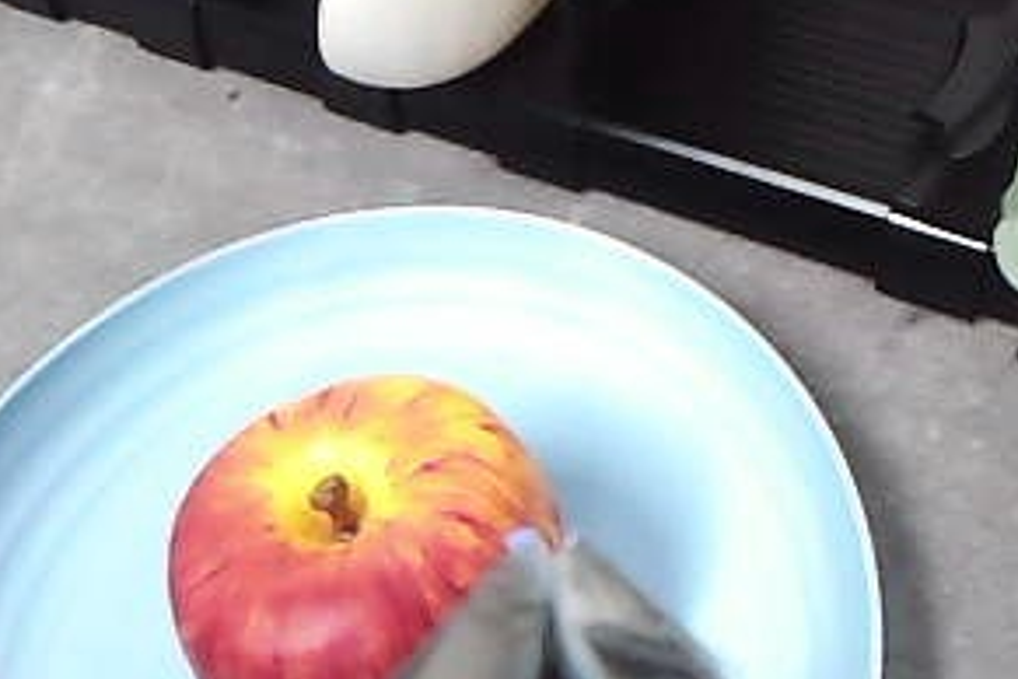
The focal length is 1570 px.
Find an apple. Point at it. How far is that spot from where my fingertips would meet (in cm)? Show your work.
Where the fingertips would meet: at (551, 590), depth ~ 13.4 cm
Apple: at (358, 509), depth ~ 26.6 cm
Forward = object depth - fingertip depth = 26.6 - 13.4 = 13.2 cm
Right of the fingertips ~ -3.3 cm
Down from the fingertips ~ 1.2 cm
Total distance = sqrt(forward**2 + right**2 + down**2) = sqrt(13.2**2 + (-3.3)**2 + 1.2**2) = 13.7 cm
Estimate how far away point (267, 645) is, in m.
0.251
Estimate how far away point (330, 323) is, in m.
0.363
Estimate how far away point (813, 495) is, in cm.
31.4
